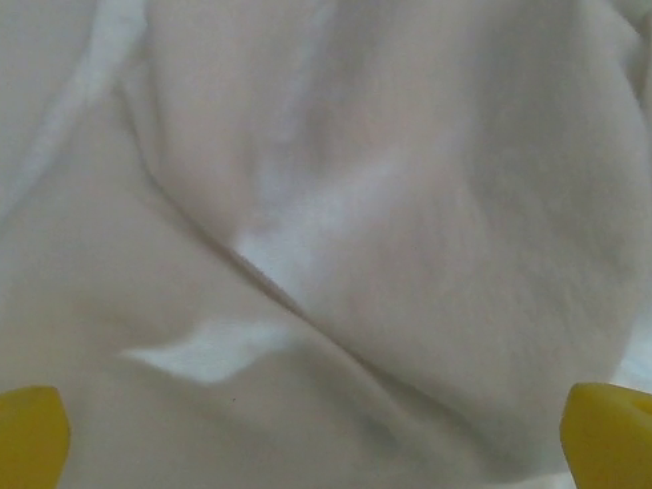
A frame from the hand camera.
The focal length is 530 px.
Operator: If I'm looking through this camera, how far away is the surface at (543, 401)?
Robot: 118 mm
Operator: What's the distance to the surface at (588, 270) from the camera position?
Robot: 117 mm
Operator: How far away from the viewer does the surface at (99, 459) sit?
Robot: 122 mm
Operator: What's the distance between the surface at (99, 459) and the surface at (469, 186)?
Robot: 107 mm
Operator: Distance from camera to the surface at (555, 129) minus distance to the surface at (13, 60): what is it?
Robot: -31 mm
